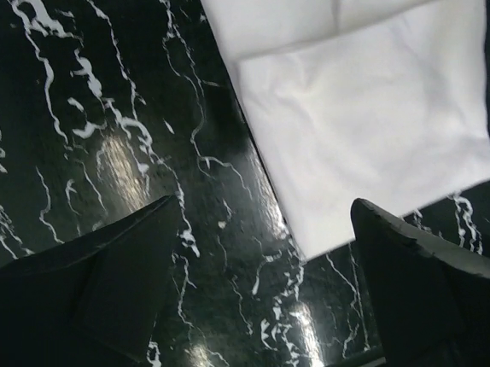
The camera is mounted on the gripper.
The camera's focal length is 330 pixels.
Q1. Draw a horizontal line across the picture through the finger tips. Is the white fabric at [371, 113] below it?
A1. no

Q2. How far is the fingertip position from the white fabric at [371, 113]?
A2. around 16.1 cm

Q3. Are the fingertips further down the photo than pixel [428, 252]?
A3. no

